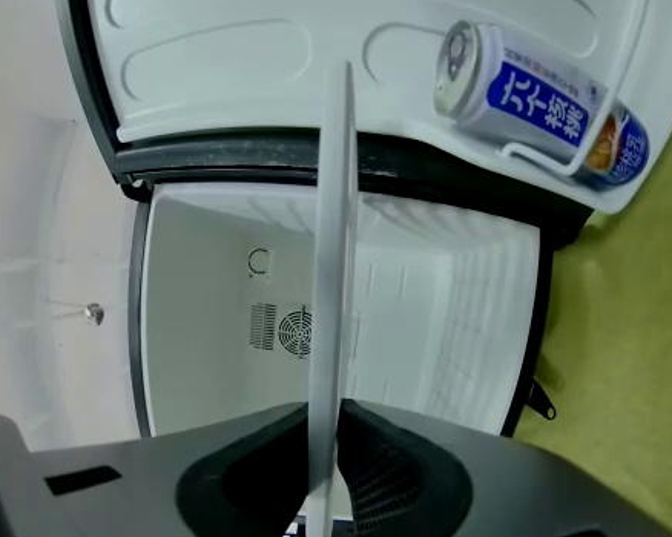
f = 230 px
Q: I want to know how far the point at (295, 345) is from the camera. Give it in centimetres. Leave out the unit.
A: 41.5
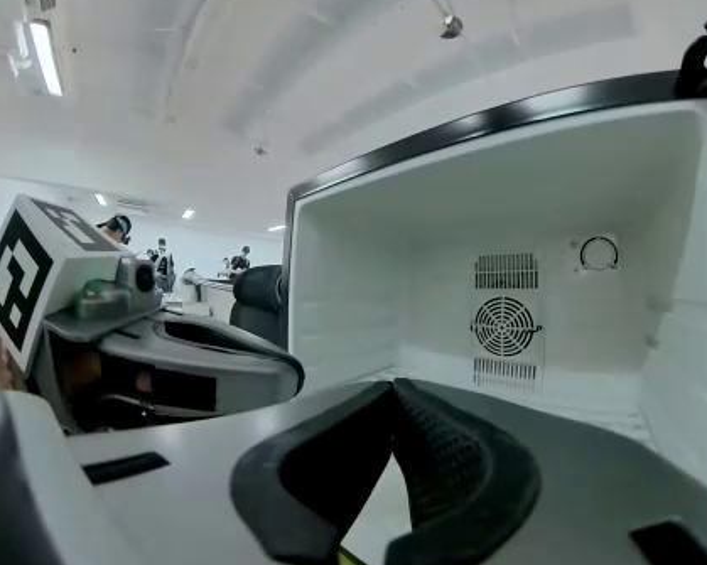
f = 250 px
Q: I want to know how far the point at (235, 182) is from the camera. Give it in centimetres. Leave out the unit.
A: 413.2
